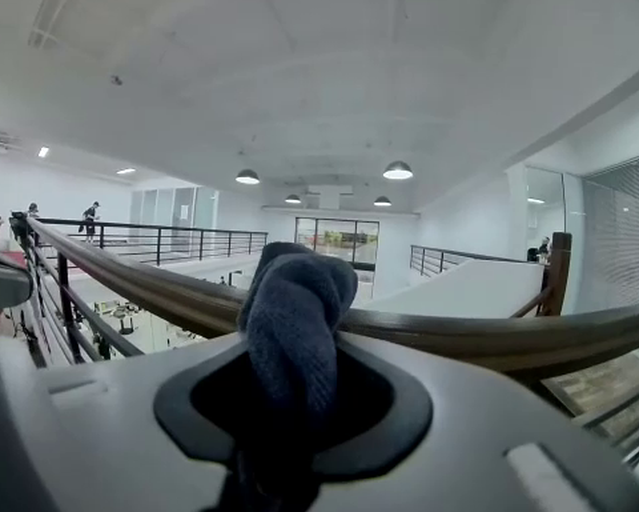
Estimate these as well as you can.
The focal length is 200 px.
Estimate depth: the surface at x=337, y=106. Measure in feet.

10.6 ft

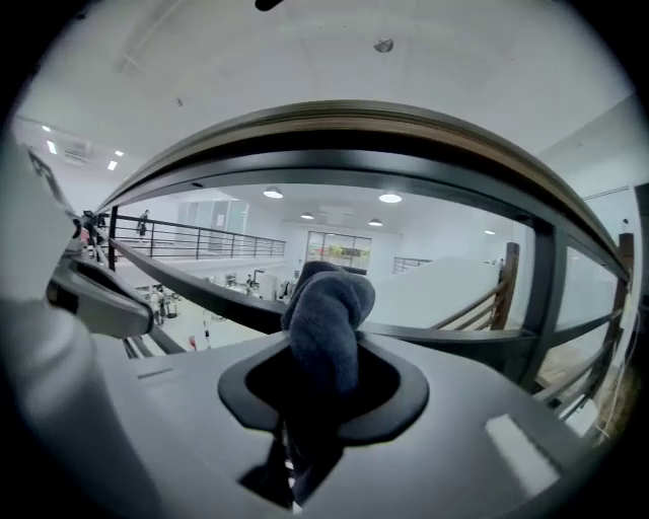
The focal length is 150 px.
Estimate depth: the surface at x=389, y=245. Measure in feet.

24.7 ft

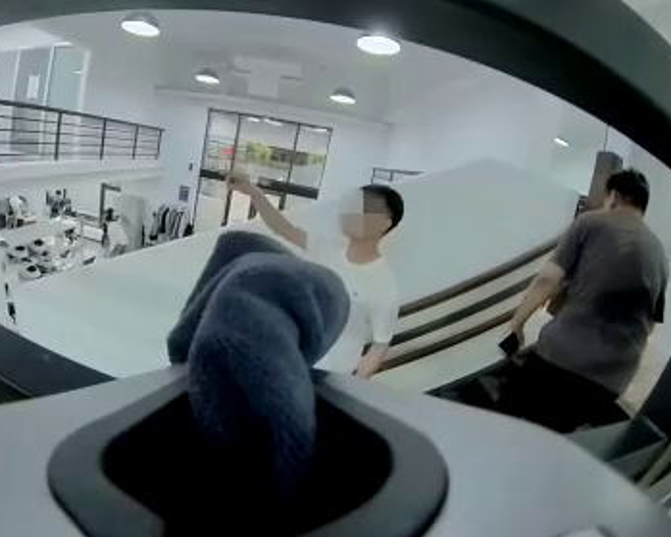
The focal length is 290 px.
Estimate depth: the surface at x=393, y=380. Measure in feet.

6.3 ft

